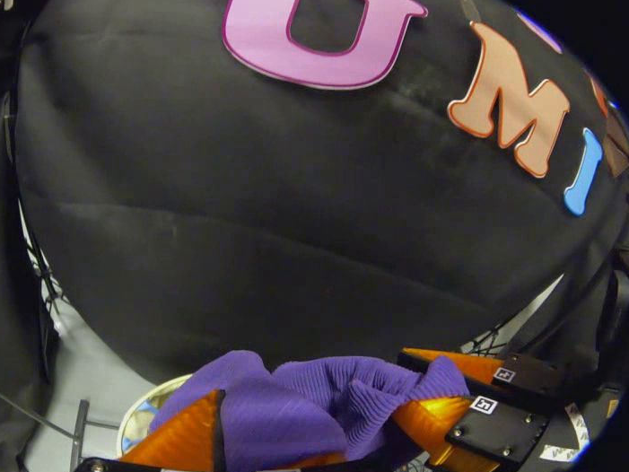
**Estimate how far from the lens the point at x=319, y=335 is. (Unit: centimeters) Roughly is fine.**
59

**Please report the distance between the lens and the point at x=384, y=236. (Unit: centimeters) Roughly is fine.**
49

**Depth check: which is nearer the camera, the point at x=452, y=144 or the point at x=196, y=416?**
point at x=196, y=416

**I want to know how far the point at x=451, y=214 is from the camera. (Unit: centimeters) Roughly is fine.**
48

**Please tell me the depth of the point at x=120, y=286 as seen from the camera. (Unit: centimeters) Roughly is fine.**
41

